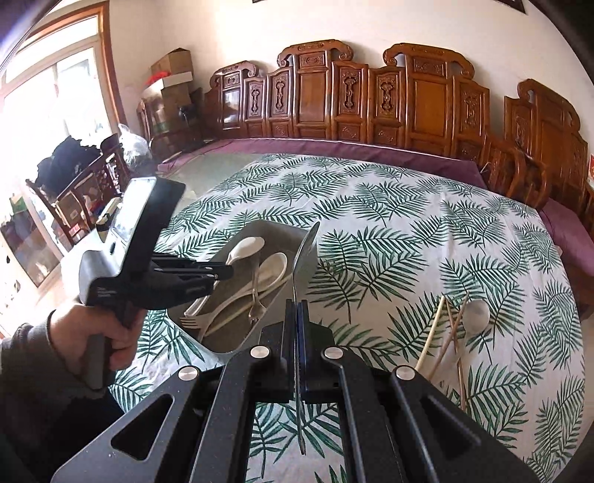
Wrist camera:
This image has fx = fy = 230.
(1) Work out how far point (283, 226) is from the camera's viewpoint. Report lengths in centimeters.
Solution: 34.4 centimeters
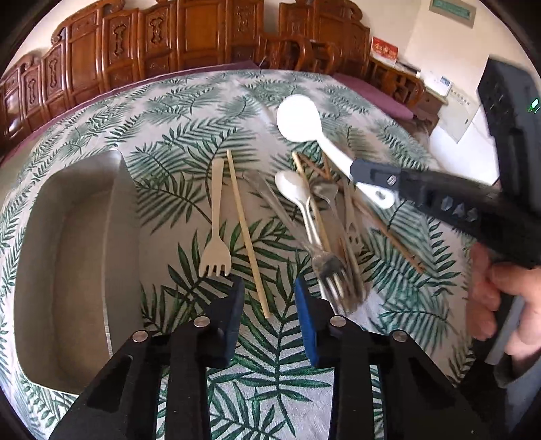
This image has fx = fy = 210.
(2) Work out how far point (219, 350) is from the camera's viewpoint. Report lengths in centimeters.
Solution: 6.8 centimeters
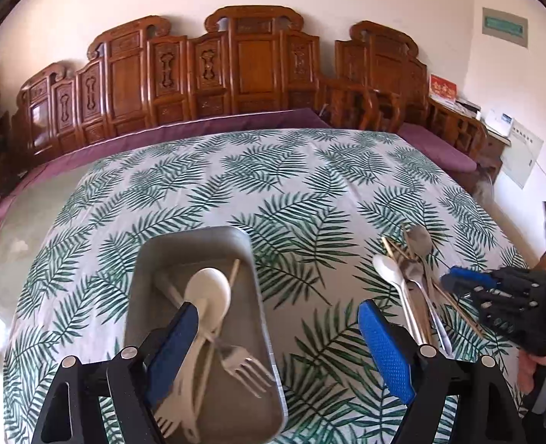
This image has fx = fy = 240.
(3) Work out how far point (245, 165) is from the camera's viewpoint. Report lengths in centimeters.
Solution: 45.9 centimeters
